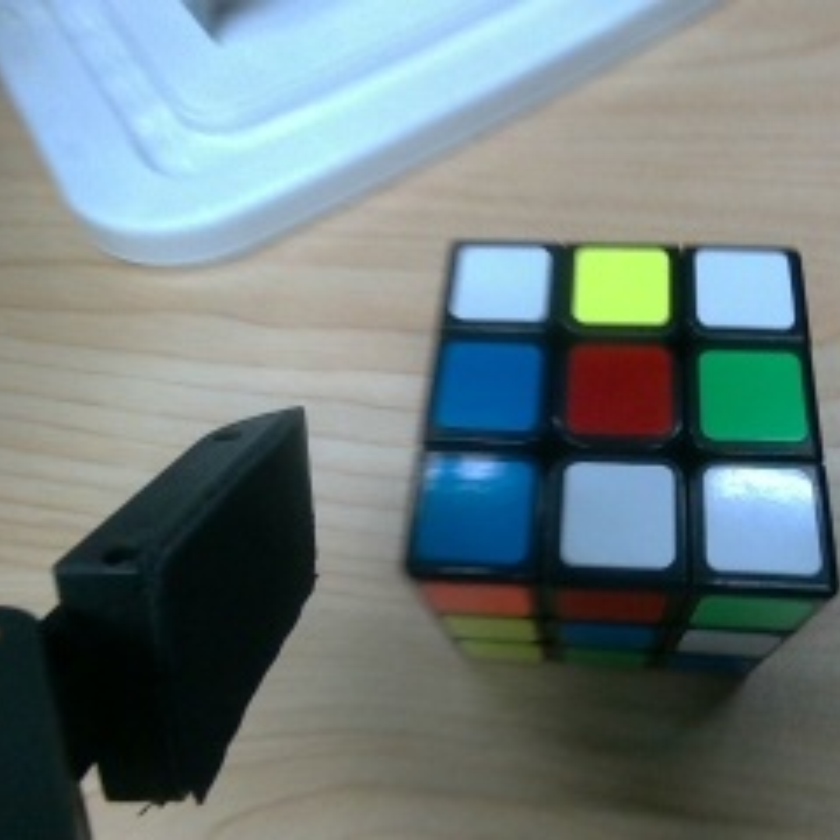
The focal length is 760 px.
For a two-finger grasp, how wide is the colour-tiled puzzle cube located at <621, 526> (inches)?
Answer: 2.1
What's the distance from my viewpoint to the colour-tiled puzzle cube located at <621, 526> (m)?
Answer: 0.100
